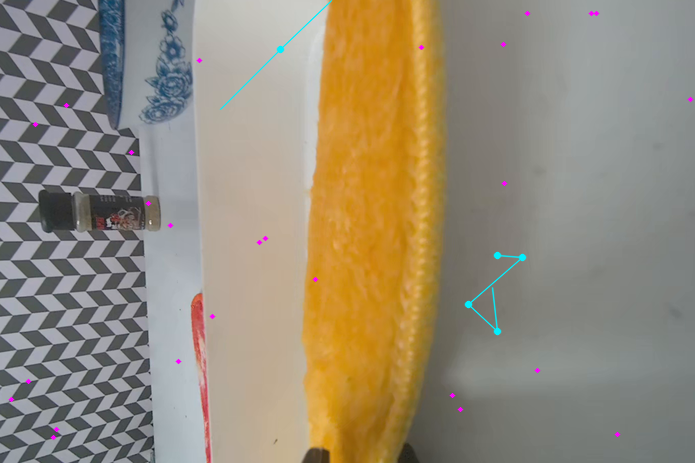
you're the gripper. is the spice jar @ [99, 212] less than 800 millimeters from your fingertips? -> yes
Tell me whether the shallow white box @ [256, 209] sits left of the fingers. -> yes
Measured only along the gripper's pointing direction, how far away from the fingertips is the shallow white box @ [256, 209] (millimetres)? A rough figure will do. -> ~55 millimeters
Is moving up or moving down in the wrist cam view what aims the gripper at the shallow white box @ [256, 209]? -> up
